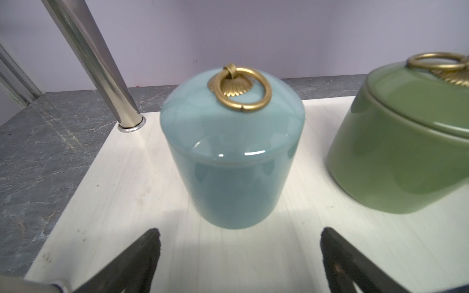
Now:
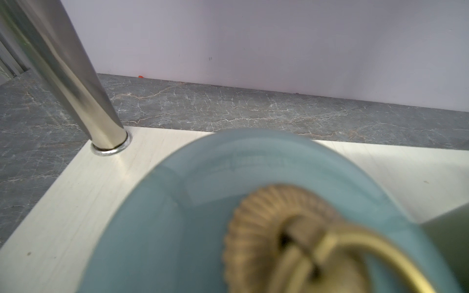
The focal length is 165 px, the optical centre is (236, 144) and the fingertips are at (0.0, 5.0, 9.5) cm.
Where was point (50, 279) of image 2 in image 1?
[115, 194]
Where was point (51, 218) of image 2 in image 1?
[105, 167]
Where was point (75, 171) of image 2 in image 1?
[111, 143]
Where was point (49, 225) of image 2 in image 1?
[104, 171]
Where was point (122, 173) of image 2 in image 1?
[145, 139]
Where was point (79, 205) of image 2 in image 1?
[121, 159]
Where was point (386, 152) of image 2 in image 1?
[336, 102]
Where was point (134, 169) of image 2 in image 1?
[152, 135]
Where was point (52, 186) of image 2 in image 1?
[99, 153]
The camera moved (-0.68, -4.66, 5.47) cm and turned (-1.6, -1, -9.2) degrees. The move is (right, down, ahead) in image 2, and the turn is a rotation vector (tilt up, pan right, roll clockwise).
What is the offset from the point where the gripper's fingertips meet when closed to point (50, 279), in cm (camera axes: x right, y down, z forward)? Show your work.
Same point in image 1: (115, 194)
Lens distortion: small
With the camera's turn undone = (115, 194) rotated by (1.6, 1, 9.2) degrees = (114, 169)
Disparity in y = 169 - 279 = -110 px
Pixels from centre = 169 - 144 = 25 px
Depth = (focal length × move down - pixels from centre × move ahead) / disparity = (165 × (-4.66) - 25 × 5.47) / (-110) = (-768.9 - 136.75) / (-110) = -905.65 / (-110) = 8.2 cm
Right of the camera ≈ -9.3 cm
Down from the camera ≈ 6.4 cm
From the fingertips = (right, down, depth) - fingertips = (-9.3, 6.4, 8.2) - (0.0, 5.0, 9.5) = (-9.3, 1.4, -1.3) cm
If I closed now, would that point be between the fingertips? no
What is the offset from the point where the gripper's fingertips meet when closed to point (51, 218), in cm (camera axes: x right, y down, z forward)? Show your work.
Same point in image 1: (105, 167)
Lens distortion: small
With the camera's turn undone = (105, 167) rotated by (1.6, 1, 9.2) degrees = (108, 141)
Disparity in y = 141 - 218 = -77 px
Pixels from centre = 141 - 144 = -3 px
Depth = (focal length × move down - pixels from centre × move ahead) / disparity = (165 × (-4.66) - (-3) × 5.47) / (-77) = (-768.9 - (-16.41)) / (-77) = -752.49 / (-77) = 9.8 cm
Right of the camera ≈ -11.0 cm
Down from the camera ≈ 4.1 cm
From the fingertips = (right, down, depth) - fingertips = (-11.0, 4.1, 9.8) - (0.0, 5.0, 9.5) = (-11.0, -0.9, 0.3) cm
If I closed now, would that point be between the fingertips? no
